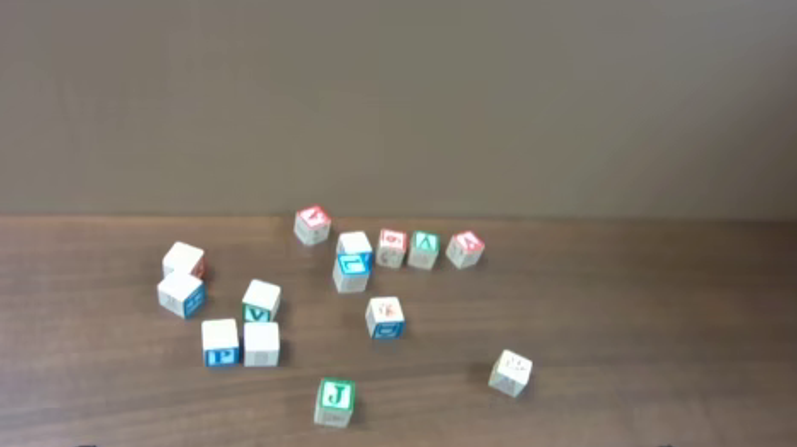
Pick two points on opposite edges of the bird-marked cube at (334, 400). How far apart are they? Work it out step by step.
Physical size ≈ 4.2 cm
Edges: (331, 426), (338, 379)
Size in the image = √((338 - 331)² + (426 - 379)²) = 48 px
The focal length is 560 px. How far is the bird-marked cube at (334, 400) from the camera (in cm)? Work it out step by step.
Distance from the camera = focal length × physical size / size in the image = 560 × 4.2 / 48 = 49.0 cm
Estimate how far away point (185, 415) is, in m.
0.471
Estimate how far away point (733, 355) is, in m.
0.666
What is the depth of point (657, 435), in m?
0.563
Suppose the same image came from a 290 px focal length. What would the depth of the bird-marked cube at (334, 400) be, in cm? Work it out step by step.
Distance from the camera = focal length × physical size / size in the image = 290 × 4.2 / 48 = 25.4 cm
